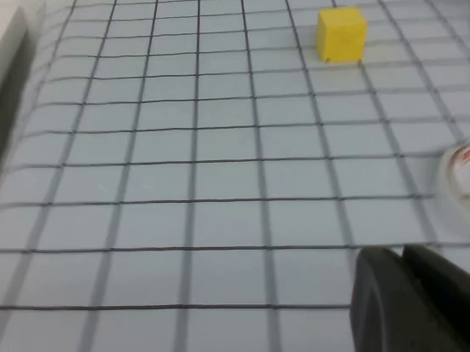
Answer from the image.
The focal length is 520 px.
> Depth of the yellow cube from the viewer? Use a full sentence.
The image puts the yellow cube at a depth of 17.7in.
> Tell me how wide the yellow cube is. Use a full sentence.
The real-world width of the yellow cube is close to 1.6in.
